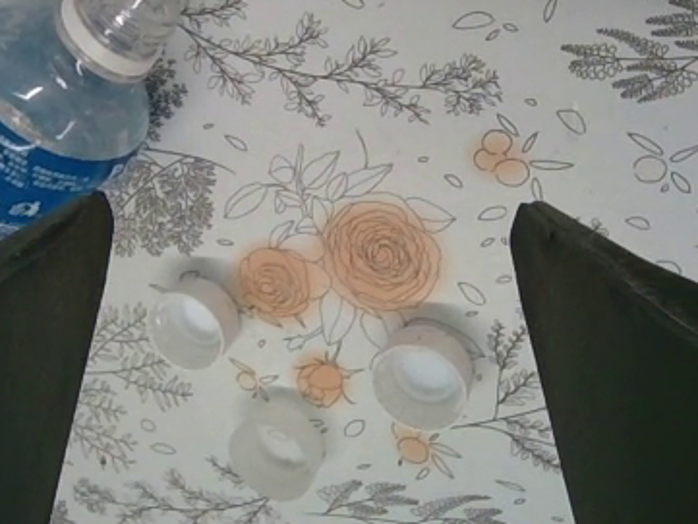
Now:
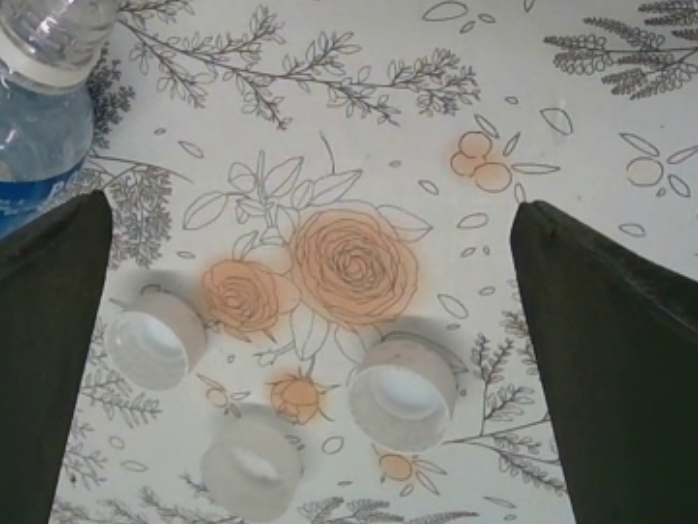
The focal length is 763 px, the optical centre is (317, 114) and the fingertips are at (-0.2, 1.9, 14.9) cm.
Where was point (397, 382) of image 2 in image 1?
[418, 364]
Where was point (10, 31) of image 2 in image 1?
[89, 23]
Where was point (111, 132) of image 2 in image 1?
[162, 126]
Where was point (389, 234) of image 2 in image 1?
[415, 225]
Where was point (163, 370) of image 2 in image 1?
[198, 352]
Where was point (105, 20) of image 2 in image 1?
[170, 19]
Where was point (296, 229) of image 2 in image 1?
[330, 219]
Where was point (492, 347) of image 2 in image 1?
[507, 333]
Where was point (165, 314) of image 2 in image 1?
[203, 297]
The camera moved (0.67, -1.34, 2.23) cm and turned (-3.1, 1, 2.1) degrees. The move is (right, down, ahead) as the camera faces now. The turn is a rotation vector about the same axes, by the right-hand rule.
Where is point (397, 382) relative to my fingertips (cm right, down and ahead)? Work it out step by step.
Same point in image 1: (418, 364)
Lens distortion: small
With the camera's turn undone = (418, 364) rotated by (3.1, -1, -2.1) degrees = (411, 315)
Disparity in y = 315 - 382 = -67 px
Pixels from centre = 315 - 114 = 201 px
Depth = (focal length * move down - pixels from centre * move ahead) / disparity = (763 * (-1.34) - 201 * 2.23) / (-67) = (-1022.42 - 448.23) / (-67) = -1470.65 / (-67) = 22.0 cm
Right of the camera = (x - centre x) * depth / focal length = (397 - 317) * 22.0 / 763 = 2.3 cm
Down from the camera = (y - centre y) * depth / focal length = (382 - 114) * 22.0 / 763 = 7.7 cm
From the fingertips = (right, down, depth) - fingertips = (2.3, 7.7, 22.0) - (-0.2, 1.9, 14.9) = (2.5, 5.8, 7.1) cm
Would the fingertips close on that exact spot? no
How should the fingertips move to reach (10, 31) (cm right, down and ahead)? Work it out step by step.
Same point in image 1: (89, 23)
Lens distortion: small
With the camera's turn undone = (89, 23) rotated by (3.1, -1, -2.1) degrees = (69, -11)
Disparity in x = 69 - 10 = 59 px
Pixels from centre = 69 - 317 = -248 px
Depth = (focal length * move right - pixels from centre * move ahead) / disparity = (763 * 0.67 - (-248) * 2.23) / 59 = (511.21 - (-553.04)) / 59 = 1064.25 / 59 = 18.0 cm
Right of the camera = (x - centre x) * depth / focal length = (10 - 317) * 18.0 / 763 = -7.2 cm
Down from the camera = (y - centre y) * depth / focal length = (31 - 114) * 18.0 / 763 = -2.0 cm
From the fingertips = (right, down, depth) - fingertips = (-7.2, -2.0, 18.0) - (-0.2, 1.9, 14.9) = (-7.0, -3.9, 3.1) cm
Would the fingertips close on that exact spot? no
